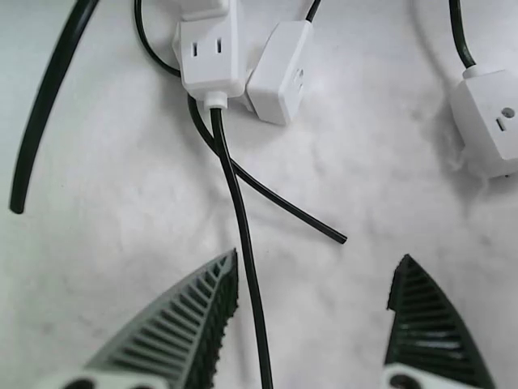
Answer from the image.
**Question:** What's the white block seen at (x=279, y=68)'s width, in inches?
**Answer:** 0.9 in

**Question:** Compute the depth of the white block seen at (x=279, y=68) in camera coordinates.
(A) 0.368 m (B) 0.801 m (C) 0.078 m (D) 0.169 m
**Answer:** D

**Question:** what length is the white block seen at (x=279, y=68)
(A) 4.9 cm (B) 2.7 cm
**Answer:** A

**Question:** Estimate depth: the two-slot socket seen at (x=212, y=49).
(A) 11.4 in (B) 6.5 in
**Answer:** B

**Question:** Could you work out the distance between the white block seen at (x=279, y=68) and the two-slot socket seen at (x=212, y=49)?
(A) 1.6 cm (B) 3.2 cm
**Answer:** B

